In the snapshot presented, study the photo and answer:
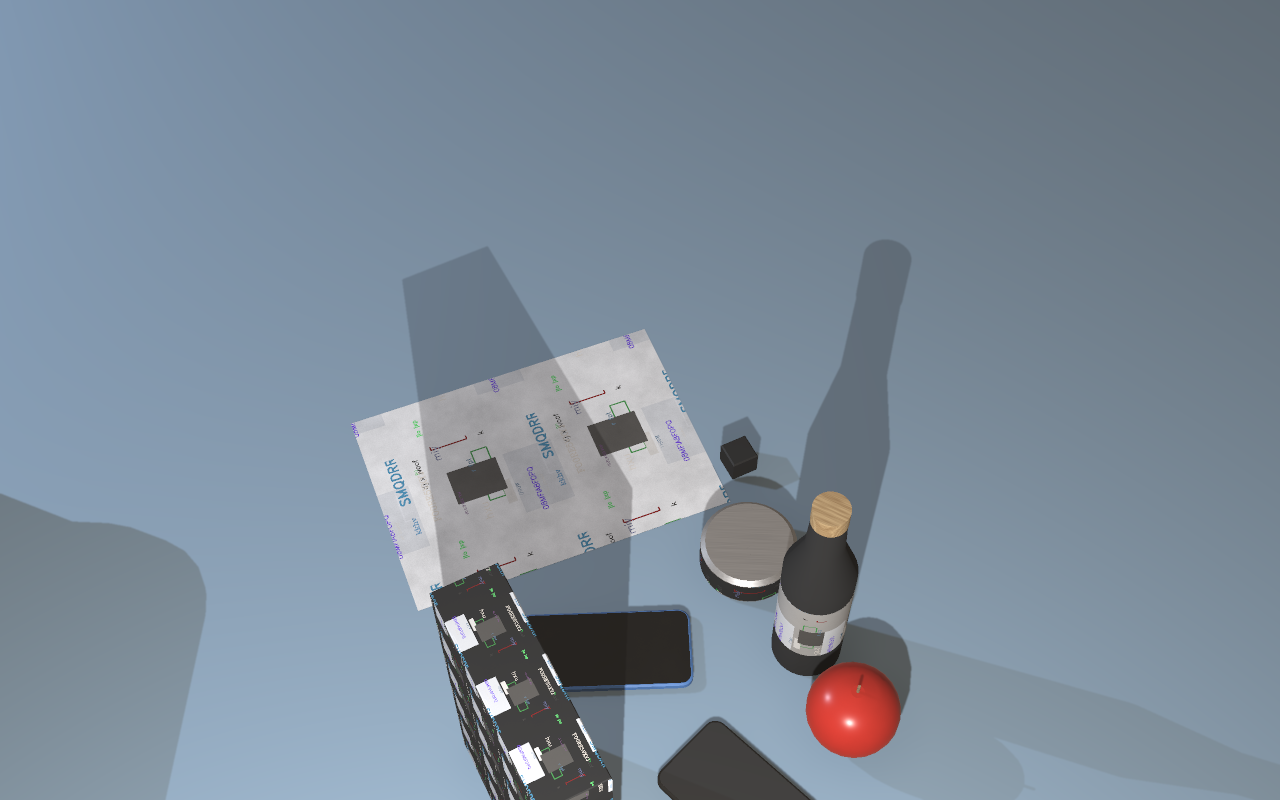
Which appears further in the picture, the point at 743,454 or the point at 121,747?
the point at 743,454

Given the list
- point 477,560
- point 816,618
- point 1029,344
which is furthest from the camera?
point 1029,344

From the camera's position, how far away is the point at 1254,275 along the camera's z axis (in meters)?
1.634

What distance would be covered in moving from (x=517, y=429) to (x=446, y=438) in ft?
0.218

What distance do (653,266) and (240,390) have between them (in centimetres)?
42.1

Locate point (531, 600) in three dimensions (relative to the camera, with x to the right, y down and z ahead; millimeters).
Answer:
(-95, 176, 1432)

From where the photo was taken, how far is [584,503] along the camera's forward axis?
148.7cm

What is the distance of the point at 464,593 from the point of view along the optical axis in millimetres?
1131

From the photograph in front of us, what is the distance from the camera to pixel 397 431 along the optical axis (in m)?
1.530

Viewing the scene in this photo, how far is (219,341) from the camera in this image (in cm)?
158.9

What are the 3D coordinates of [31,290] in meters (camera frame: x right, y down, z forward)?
(-0.604, -0.109, 1.624)

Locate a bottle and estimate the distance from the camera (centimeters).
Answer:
(816, 590), 127.1 centimeters

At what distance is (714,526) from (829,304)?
11.77 inches

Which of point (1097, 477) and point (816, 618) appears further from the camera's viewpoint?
point (1097, 477)

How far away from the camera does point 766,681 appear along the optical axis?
4.557 ft

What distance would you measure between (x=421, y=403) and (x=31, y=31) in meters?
0.690

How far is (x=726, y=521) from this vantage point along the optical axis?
1.436 metres

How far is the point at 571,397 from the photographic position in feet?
5.091
